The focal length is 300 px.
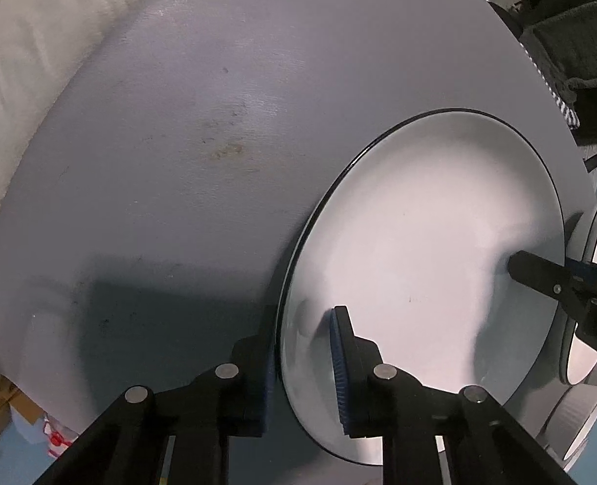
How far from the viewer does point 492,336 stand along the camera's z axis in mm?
153

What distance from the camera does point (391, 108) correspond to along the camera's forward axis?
127 mm

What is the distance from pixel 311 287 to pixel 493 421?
0.264 ft

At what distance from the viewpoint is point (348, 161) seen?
126 mm

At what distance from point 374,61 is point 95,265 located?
156 mm

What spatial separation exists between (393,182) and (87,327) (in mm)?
150

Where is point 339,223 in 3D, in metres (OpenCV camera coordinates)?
(0.016, -0.007, 0.114)

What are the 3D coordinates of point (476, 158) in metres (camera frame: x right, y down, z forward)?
(0.085, -0.040, 0.121)

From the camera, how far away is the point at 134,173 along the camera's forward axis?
0.105 metres

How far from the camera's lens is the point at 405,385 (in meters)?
0.071

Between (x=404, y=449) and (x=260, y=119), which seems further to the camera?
(x=260, y=119)

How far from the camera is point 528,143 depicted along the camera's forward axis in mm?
112

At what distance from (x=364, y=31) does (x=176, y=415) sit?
0.558 ft

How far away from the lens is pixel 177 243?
0.114 metres

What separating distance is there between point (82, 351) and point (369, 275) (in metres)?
0.140

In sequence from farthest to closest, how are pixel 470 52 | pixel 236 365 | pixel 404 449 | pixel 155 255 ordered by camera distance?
pixel 470 52
pixel 155 255
pixel 236 365
pixel 404 449

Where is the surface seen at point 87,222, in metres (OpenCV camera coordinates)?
(-0.088, -0.008, 0.102)

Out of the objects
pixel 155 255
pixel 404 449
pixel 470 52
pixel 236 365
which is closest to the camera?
pixel 404 449

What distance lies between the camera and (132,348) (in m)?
0.115

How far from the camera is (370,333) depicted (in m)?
0.132

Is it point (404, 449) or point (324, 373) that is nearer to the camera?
point (404, 449)

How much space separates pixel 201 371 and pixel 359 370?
0.079 m

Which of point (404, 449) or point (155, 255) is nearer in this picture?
point (404, 449)
